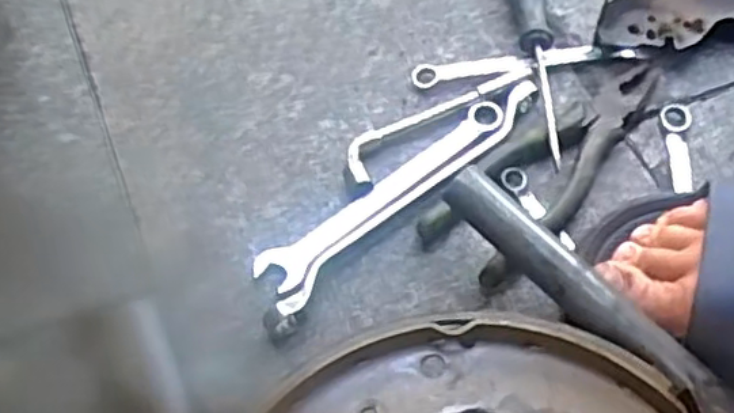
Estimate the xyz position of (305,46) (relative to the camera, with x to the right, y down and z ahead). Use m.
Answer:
(-0.041, -0.108, 0.558)

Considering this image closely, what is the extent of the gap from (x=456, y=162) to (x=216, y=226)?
14.9 cm

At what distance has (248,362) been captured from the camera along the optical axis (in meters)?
0.437

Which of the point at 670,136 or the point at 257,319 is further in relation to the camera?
the point at 670,136

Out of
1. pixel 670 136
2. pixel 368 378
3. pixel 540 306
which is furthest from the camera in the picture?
pixel 670 136

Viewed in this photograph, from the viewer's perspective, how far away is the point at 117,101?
1.728 ft

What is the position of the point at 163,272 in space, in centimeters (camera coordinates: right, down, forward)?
(-11.4, 3.7, 46.0)

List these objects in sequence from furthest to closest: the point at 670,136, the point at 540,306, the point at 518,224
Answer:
the point at 670,136 > the point at 540,306 > the point at 518,224

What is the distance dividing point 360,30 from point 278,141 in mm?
107

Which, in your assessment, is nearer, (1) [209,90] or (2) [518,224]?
(2) [518,224]

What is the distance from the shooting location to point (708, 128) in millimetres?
527

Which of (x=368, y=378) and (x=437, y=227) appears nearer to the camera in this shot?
(x=368, y=378)

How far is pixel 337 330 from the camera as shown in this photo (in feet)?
1.469

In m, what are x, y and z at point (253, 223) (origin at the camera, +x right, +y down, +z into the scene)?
(-0.066, 0.010, 0.480)

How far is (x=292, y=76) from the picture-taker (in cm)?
54.3

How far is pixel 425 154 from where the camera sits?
1.678 ft

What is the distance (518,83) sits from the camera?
20.84 inches

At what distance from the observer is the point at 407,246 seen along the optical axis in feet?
1.564

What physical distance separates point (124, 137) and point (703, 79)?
381 millimetres

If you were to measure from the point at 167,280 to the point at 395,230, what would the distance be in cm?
13.2

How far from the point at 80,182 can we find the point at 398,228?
19.1 centimetres

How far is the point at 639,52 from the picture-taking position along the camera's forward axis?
0.546m

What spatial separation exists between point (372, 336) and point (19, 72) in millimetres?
326
